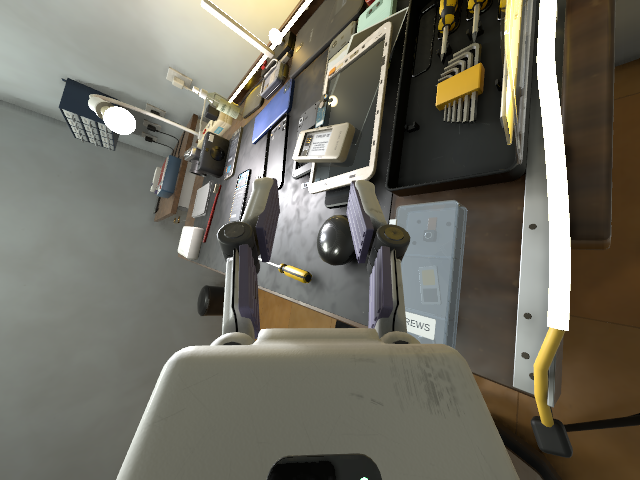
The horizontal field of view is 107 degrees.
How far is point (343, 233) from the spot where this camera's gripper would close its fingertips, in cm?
10.9

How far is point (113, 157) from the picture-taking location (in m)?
1.714

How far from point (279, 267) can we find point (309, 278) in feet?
0.214

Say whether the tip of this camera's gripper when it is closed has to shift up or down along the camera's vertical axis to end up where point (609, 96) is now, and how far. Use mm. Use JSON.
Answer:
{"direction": "up", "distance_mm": 60}

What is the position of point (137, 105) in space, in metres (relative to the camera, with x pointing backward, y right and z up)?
(-1.228, -0.948, 0.699)

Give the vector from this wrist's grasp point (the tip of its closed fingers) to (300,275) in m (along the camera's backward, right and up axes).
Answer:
(-0.168, -0.022, -0.063)

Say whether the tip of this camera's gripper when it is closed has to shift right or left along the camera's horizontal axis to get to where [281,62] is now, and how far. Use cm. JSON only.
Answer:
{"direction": "left", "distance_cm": 7.7}

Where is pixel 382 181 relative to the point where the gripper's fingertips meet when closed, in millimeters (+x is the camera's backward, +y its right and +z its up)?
(-113, 69, 44)

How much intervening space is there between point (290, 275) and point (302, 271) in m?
0.024

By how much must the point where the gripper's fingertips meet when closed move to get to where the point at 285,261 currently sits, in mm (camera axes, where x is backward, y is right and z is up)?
(-228, -50, -50)

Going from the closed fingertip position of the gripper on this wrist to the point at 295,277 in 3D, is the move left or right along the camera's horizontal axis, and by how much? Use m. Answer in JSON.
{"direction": "left", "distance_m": 0.029}

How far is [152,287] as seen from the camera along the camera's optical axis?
187.2cm

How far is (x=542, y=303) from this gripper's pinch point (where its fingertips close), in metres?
0.144

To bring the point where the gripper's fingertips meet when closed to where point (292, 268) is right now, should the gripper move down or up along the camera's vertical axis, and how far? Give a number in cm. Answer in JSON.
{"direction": "down", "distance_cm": 5.6}

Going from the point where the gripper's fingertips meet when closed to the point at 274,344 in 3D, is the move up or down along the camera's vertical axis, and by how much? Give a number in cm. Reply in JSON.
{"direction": "down", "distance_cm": 4.3}

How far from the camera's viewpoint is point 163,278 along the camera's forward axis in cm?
191.7

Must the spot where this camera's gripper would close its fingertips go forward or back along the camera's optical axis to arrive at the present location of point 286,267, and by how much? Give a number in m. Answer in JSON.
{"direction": "forward", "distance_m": 0.197}

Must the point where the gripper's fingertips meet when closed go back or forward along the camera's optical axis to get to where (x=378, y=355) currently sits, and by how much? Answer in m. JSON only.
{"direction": "back", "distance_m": 0.081}

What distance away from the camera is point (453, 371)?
0.052 metres
